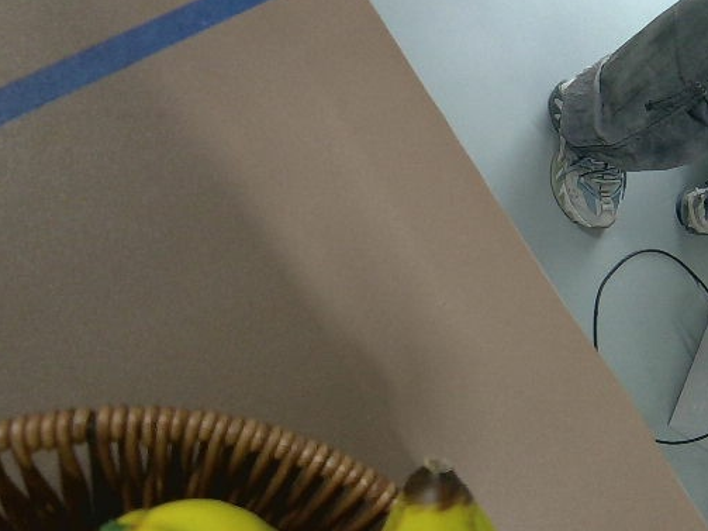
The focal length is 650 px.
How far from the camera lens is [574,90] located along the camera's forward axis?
1.069m

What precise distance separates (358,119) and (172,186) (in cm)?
6.4

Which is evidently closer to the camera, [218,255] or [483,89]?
[218,255]

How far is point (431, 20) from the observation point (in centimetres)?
116.9

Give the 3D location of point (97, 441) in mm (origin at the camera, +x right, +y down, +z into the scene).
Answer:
(-64, 44, 165)

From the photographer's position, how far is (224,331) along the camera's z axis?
19.7 cm

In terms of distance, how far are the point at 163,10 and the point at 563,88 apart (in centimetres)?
109.2

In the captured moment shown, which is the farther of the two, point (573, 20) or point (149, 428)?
point (573, 20)

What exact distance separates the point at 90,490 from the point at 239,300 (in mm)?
65

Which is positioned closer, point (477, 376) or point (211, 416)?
point (211, 416)

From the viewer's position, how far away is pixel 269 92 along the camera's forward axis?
21.2 cm

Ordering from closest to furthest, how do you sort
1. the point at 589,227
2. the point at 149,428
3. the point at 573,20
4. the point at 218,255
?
the point at 149,428
the point at 218,255
the point at 589,227
the point at 573,20

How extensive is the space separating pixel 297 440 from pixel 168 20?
0.447ft

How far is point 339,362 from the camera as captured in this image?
0.204 meters

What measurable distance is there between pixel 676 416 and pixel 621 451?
1098mm

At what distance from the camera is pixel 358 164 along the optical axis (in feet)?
0.705

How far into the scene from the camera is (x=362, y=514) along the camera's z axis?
6.84 inches

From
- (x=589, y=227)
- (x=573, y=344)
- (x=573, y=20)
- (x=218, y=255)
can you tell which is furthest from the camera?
(x=573, y=20)

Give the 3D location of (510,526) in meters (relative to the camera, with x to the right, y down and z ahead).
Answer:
(0.050, 0.084, 0.208)

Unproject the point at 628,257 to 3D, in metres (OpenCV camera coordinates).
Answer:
(0.513, -0.016, 1.195)

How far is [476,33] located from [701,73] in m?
0.485

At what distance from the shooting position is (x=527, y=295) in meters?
0.221

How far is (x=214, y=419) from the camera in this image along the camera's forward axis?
0.562 feet
